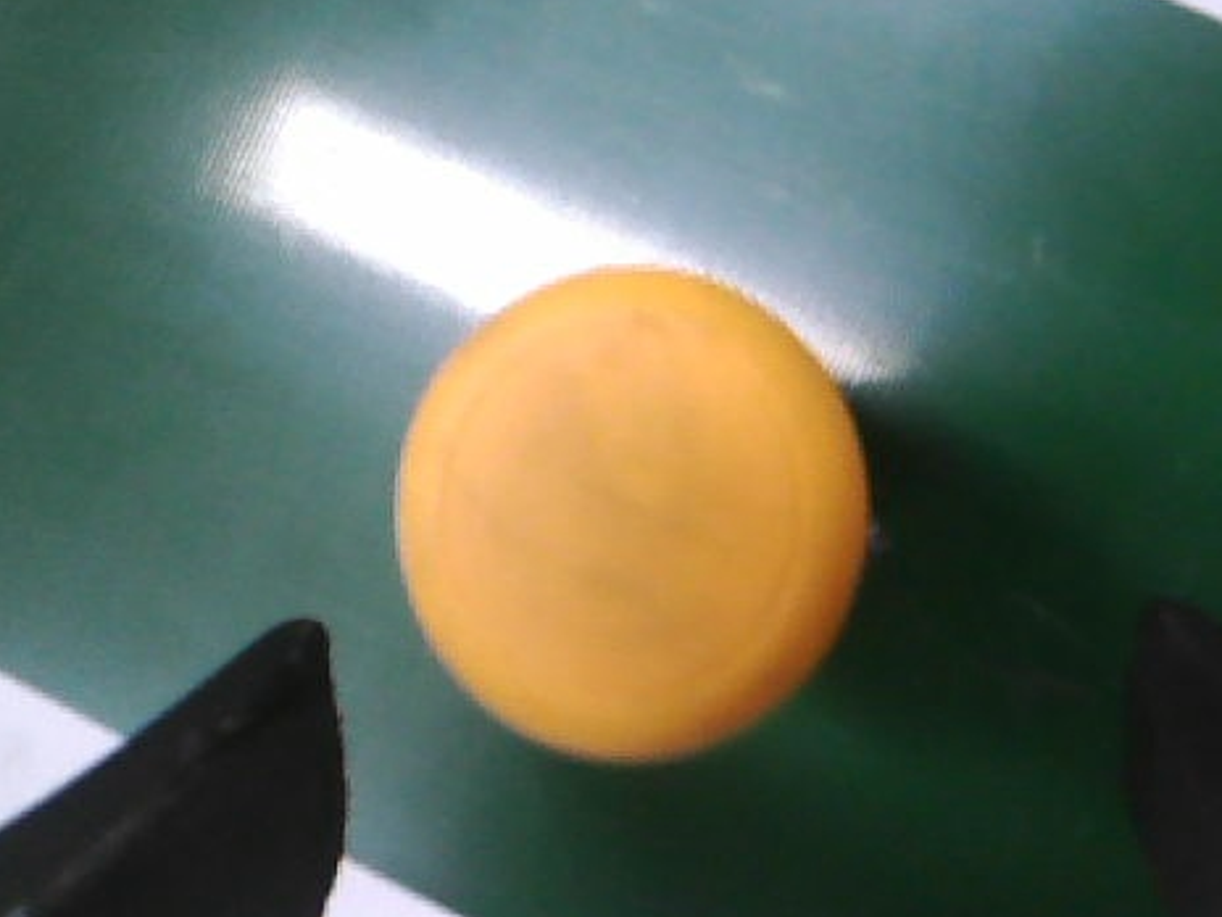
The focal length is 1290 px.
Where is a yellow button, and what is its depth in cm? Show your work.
Location: (636, 470)
Endpoints: (440, 657), (824, 370)
Size in the image = √((824 - 440)² + (657 - 370)²) = 479 px
Actual size ≈ 4.1 cm
Distance from the camera = focal length × actual size / size in the image = 1290 × 4.1 / 479 = 11.0 cm
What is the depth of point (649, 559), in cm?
10.7
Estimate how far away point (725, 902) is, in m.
0.172
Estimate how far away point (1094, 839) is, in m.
0.169
